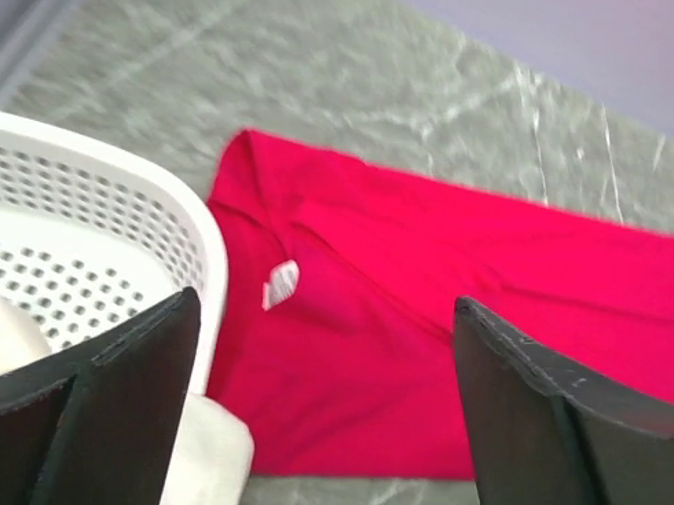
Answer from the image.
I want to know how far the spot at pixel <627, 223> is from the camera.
I'd estimate 56.5 cm.

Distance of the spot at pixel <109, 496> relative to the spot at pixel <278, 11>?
About 49.9 cm, straight-line.

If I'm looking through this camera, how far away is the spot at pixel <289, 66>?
It's roughly 49.2 cm from the lens.

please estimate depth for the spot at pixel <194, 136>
43.3 cm, roughly.

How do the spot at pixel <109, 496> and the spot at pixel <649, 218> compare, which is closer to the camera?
The spot at pixel <109, 496>, by the look of it.

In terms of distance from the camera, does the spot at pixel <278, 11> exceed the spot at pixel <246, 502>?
yep

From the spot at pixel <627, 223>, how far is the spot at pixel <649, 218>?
Estimated: 3.7 cm.

